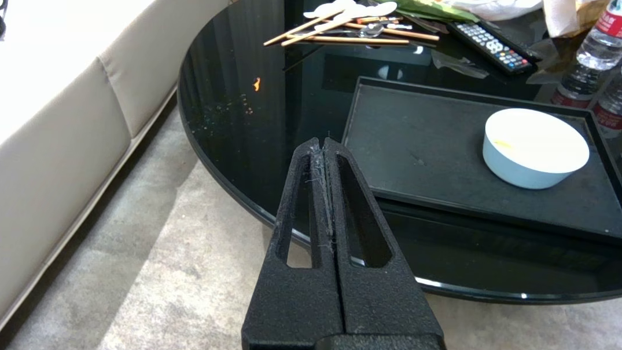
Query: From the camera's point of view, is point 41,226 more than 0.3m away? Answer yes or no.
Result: yes
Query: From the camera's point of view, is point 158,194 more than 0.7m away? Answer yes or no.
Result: yes
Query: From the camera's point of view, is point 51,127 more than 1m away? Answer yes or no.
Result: no
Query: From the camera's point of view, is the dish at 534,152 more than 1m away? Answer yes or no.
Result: no
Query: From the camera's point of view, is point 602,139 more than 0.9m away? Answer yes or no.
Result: no
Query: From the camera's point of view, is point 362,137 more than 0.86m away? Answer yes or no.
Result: no
